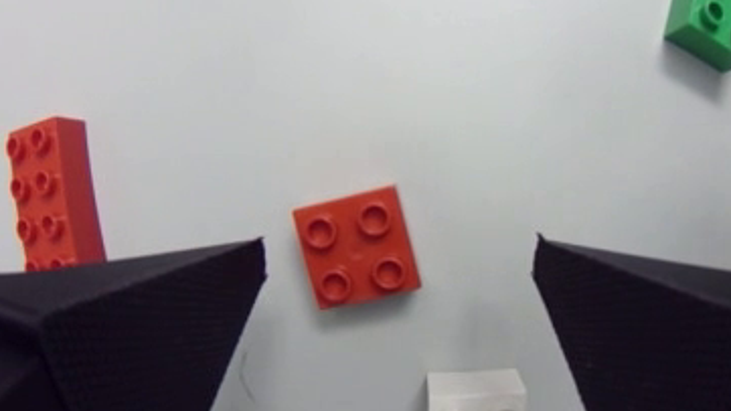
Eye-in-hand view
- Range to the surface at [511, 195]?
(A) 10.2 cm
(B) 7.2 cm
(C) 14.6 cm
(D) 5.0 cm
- (C)
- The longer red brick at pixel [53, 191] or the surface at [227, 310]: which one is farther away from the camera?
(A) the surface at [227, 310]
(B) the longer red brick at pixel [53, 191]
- (B)
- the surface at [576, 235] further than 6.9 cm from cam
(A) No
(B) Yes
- (B)
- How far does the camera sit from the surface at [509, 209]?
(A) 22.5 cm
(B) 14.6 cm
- (B)
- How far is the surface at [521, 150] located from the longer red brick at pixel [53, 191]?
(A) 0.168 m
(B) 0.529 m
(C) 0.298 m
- (A)
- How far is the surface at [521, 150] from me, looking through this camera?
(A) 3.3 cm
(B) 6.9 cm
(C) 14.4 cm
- (C)
